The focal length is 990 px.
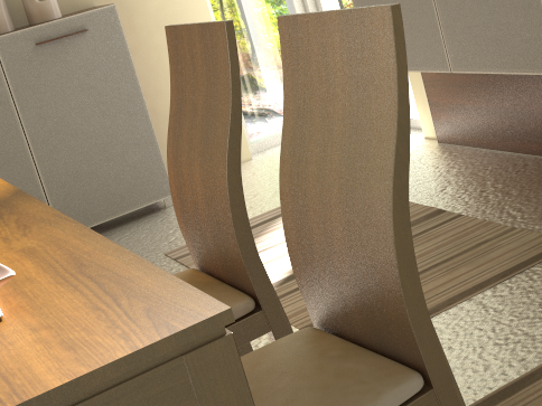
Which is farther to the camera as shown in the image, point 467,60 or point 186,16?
point 186,16

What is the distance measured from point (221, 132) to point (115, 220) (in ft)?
10.1

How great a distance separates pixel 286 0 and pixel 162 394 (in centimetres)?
467

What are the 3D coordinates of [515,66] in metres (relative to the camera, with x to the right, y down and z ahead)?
(0.85, -0.47, 3.37)

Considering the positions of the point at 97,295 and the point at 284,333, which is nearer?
the point at 97,295

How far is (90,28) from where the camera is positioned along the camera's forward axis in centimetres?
465

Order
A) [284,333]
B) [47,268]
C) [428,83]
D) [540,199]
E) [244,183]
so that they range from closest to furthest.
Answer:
[47,268] → [284,333] → [540,199] → [428,83] → [244,183]

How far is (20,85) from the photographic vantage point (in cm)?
455

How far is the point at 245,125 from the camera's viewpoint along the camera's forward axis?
18.1ft

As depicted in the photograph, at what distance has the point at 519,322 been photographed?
2645 mm

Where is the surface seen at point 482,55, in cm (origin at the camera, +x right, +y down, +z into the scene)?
(76, -53, 352)

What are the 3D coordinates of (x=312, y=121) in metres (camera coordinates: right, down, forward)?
(0.07, -0.14, 1.66)

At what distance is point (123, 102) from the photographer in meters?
4.76

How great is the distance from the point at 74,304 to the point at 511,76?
3.05m

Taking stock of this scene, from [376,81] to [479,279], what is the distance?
5.38 feet

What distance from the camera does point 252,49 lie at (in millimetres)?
5496

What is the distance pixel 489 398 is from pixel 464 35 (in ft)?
5.46

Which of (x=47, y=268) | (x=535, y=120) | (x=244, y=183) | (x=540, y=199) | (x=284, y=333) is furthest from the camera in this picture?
(x=244, y=183)

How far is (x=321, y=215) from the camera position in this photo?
1.64 meters

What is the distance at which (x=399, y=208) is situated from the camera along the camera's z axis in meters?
1.46

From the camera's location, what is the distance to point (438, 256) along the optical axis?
3.27 metres

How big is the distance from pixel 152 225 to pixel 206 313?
143 inches

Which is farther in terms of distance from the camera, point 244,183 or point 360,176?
point 244,183
